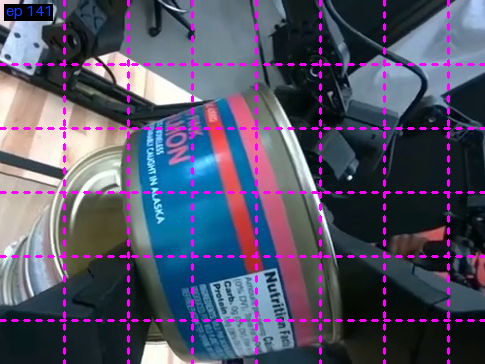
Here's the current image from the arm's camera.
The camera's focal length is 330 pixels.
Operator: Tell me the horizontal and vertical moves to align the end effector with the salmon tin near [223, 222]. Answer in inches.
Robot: left 0.2 in; up 0.9 in
